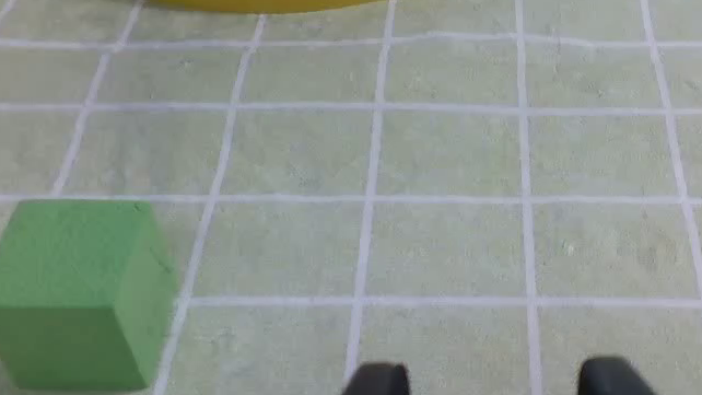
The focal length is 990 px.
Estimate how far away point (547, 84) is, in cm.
34.4
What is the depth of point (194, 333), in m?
0.269
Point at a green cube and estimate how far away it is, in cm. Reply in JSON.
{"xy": [77, 287], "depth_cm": 23.6}
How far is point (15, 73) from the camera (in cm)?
35.1
